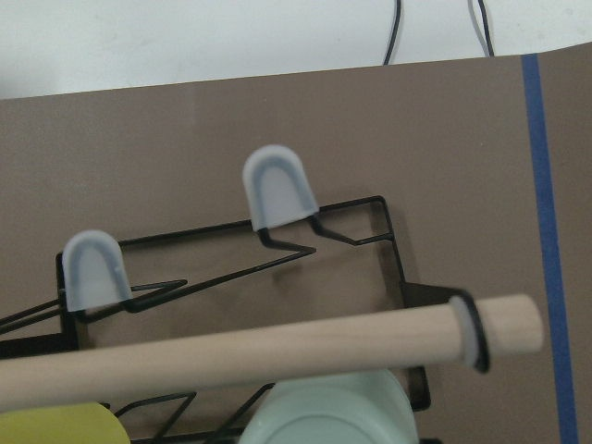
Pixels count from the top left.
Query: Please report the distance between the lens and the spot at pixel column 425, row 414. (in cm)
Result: 26.6 cm
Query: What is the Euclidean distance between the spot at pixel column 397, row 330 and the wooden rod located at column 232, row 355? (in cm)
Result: 4.0 cm
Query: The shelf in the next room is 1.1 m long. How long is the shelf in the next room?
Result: 1.1 m
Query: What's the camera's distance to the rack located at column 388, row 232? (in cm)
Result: 28.3 cm
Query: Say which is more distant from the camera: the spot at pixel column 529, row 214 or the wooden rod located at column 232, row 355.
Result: the spot at pixel column 529, row 214
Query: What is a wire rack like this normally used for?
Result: holding or drying items
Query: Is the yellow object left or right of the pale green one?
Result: left
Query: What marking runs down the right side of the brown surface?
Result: a blue stripe
